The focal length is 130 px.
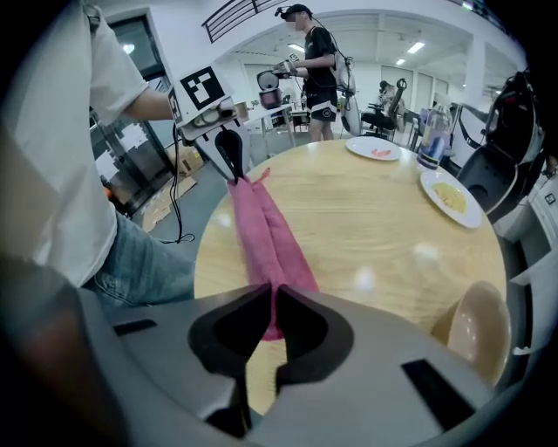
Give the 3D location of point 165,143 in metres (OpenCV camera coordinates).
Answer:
(-2.657, -1.815, 2.269)

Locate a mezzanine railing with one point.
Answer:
(254, 11)

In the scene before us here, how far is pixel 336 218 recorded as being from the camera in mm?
181

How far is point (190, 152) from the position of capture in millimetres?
2246

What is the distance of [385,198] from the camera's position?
180 mm

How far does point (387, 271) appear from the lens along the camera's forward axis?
11.8 centimetres

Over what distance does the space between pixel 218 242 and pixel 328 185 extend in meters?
0.22

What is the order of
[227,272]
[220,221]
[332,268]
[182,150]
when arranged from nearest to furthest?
1. [332,268]
2. [227,272]
3. [220,221]
4. [182,150]

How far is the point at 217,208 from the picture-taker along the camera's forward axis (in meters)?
0.27

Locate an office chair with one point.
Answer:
(391, 110)

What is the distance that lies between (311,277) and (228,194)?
251 mm

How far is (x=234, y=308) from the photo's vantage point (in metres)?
0.06

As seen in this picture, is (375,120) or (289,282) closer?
(289,282)

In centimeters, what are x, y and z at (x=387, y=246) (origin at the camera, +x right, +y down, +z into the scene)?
(13.9, 3.3, 13.5)

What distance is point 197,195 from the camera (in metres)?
1.85

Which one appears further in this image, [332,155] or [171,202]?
[171,202]

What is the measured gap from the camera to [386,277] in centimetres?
11.4

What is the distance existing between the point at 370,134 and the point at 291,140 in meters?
1.54

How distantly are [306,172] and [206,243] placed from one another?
247mm
